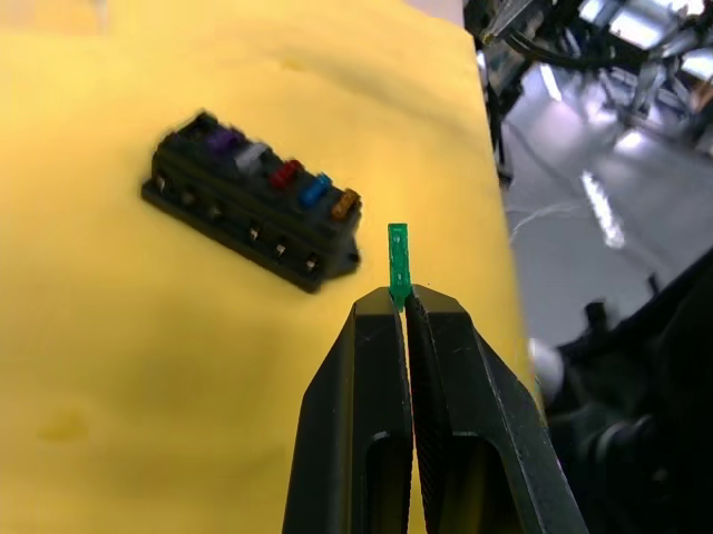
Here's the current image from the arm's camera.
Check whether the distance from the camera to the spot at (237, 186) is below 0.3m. Yes.
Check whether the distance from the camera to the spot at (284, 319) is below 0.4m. Yes.
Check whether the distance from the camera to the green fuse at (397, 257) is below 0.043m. No.
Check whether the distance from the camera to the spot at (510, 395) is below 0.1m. Yes.
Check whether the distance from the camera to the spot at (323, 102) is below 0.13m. No.
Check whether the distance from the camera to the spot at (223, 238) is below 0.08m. No.
